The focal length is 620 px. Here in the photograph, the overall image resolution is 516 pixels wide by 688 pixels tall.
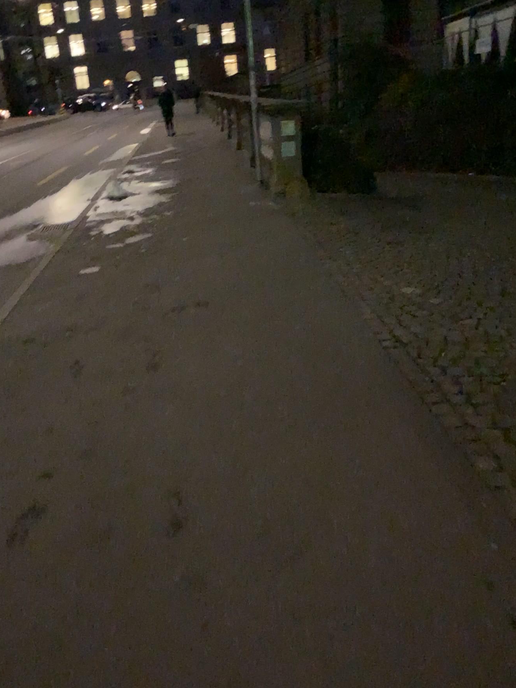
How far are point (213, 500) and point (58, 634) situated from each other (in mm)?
692

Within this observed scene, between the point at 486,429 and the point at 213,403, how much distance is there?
3.92 ft

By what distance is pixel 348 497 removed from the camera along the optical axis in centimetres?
216

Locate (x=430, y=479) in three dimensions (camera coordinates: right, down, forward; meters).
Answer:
(0.61, 0.48, 2.21)

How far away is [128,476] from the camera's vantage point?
7.94 ft

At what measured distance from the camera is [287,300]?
4.14 m

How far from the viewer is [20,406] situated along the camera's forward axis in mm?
3083

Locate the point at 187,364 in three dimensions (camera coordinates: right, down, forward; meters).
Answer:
(-0.38, 0.11, 3.34)

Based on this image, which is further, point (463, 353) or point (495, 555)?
point (463, 353)

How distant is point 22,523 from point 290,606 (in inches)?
41.0

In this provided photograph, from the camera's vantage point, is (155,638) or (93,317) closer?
(155,638)

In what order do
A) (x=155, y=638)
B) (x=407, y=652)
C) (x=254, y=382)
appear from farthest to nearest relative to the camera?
(x=254, y=382) → (x=155, y=638) → (x=407, y=652)

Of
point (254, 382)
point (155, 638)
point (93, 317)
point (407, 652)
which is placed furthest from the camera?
point (93, 317)

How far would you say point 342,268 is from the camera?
15.4 ft

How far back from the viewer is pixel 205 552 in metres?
1.97

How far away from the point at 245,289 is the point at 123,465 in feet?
7.17

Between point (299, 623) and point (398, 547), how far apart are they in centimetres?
41

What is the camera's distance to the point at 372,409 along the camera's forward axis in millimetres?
2722

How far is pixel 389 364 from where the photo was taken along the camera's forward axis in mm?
3116

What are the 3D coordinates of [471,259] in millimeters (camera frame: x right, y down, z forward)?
(1606, -634, 4703)

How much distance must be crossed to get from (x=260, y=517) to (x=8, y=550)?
0.86 metres

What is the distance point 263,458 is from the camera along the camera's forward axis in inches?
96.3

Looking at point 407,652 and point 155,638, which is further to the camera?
point 155,638
